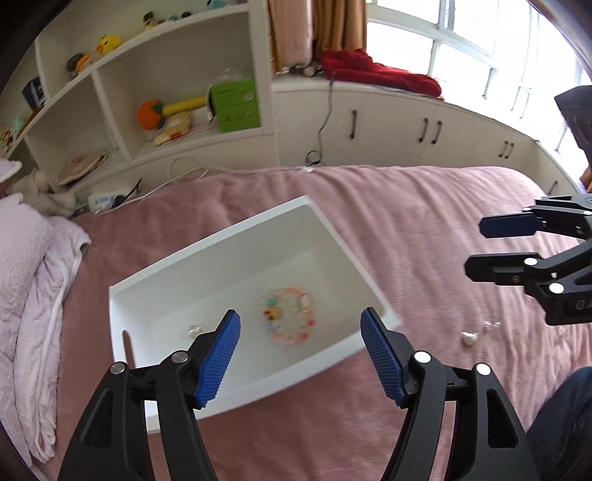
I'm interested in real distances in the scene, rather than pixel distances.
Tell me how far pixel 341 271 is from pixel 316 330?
0.084 metres

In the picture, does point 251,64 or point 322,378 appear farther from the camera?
point 251,64

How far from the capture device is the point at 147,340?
26.1 cm

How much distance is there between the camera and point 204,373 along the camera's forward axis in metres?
0.069

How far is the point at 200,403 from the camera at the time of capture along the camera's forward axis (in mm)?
60

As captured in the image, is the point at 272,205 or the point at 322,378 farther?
the point at 272,205

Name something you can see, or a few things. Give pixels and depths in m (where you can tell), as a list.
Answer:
- colourful bead bracelet (290, 314)
- red cloth (380, 72): 0.656 m
- white box (206, 241): 0.247 m

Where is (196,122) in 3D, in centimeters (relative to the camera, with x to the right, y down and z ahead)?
(-26.4, -34.3, 47.2)

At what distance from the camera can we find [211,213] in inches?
15.10

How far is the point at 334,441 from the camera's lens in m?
0.197

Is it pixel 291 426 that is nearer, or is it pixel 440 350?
pixel 291 426

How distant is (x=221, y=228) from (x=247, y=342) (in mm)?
194

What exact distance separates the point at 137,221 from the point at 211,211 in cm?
17.7

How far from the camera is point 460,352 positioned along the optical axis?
243 millimetres

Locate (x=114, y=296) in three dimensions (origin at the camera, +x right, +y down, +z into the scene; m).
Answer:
(-0.233, 0.051, 0.215)

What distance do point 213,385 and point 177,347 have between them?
0.848 feet

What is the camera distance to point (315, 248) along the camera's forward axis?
0.315 metres

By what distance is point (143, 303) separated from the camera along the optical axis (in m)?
0.252
